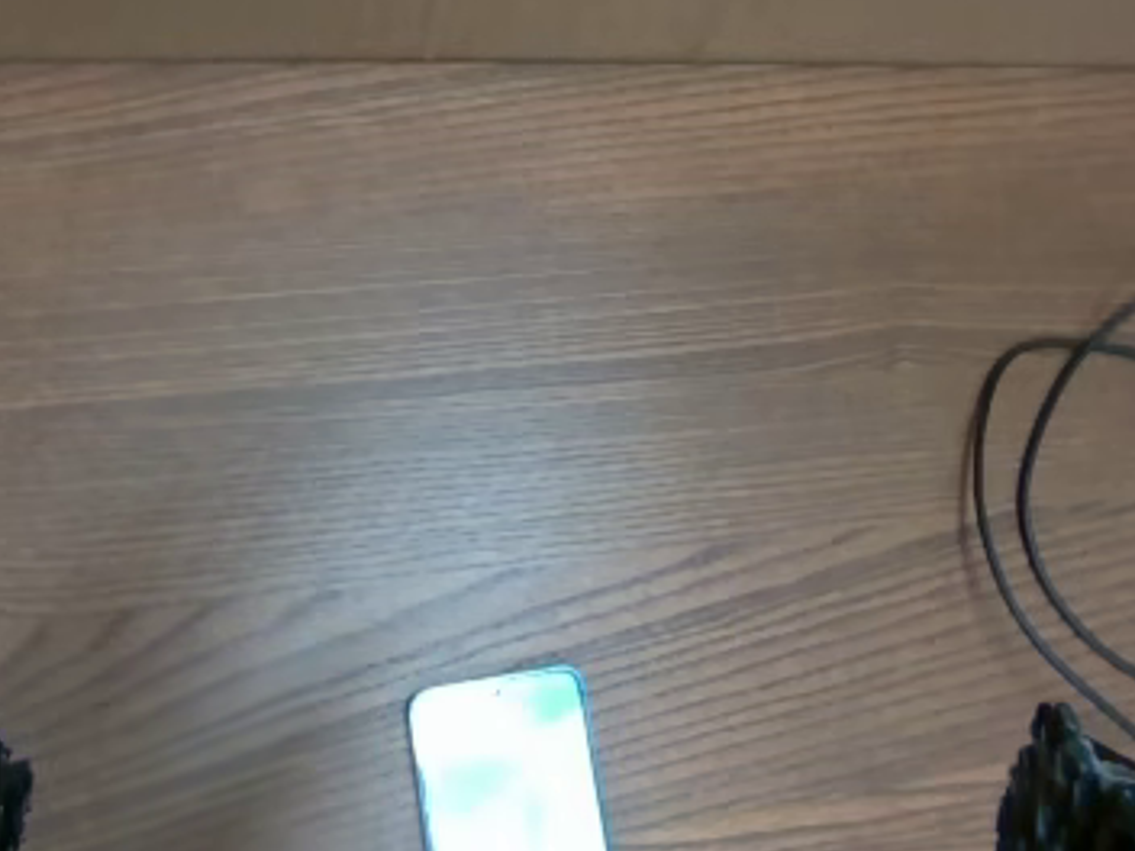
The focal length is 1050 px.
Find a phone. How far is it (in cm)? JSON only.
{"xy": [498, 730], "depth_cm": 44.3}
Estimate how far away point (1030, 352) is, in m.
0.563
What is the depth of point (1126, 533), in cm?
54.7
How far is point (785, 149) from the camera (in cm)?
56.3
